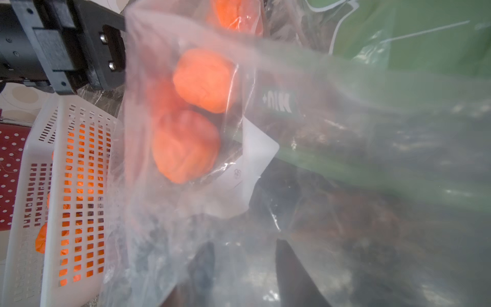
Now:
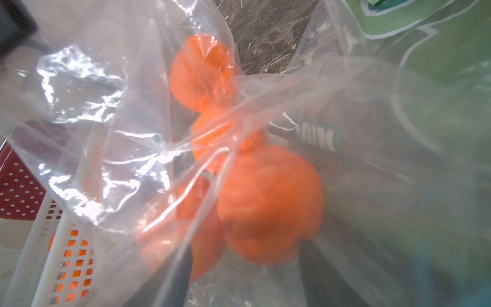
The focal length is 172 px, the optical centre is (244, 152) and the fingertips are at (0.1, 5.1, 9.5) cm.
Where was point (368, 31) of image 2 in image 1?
[313, 4]
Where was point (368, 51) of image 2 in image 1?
[313, 23]
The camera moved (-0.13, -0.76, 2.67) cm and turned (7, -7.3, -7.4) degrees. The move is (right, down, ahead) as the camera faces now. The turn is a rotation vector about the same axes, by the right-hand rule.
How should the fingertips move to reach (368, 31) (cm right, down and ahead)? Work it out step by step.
Match in image 1: (313, 4)
Lens distortion: small
Without the rotation = (313, 4) rotated by (-7, 7.3, 7.4) degrees = (349, 40)
Disparity in x = 349 - 368 = -19 px
Pixels from centre = 349 - 244 = 105 px
Depth = (focal length · move right - pixels from centre · move ahead) / disparity = (172 · (-0.13) - 105 · 2.67) / (-19) = (-22.36 - 280.35) / (-19) = -302.71 / (-19) = 15.9 cm
Right of the camera ≈ 11.5 cm
Down from the camera ≈ -10.5 cm
Offset = (right, down, depth) - fingertips = (11.5, -10.5, 15.9) - (0.1, 5.1, 9.5) = (11.4, -15.6, 6.4) cm
Would the fingertips close on that exact spot? no
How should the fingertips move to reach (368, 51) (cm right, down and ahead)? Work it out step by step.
Match in image 1: (313, 23)
Lens distortion: small
Without the rotation = (313, 23) rotated by (-7, 7.3, 7.4) degrees = (348, 57)
Disparity in x = 348 - 368 = -20 px
Pixels from centre = 348 - 244 = 104 px
Depth = (focal length · move right - pixels from centre · move ahead) / disparity = (172 · (-0.13) - 104 · 2.67) / (-20) = (-22.36 - 277.68) / (-20) = -300.04 / (-20) = 15.0 cm
Right of the camera ≈ 10.8 cm
Down from the camera ≈ -8.2 cm
Offset = (right, down, depth) - fingertips = (10.8, -8.2, 15.0) - (0.1, 5.1, 9.5) = (10.7, -13.3, 5.5) cm
Would the fingertips close on that exact spot? no
